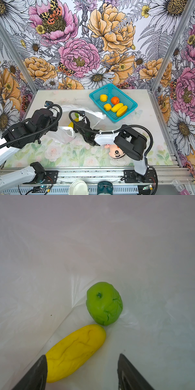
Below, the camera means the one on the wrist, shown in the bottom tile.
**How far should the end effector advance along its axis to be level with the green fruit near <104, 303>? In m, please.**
0.091m

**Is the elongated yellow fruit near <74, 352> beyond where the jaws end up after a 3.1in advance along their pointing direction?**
no

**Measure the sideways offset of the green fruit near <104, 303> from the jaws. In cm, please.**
right: 3.7cm

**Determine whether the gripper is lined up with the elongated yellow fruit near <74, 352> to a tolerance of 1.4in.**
no

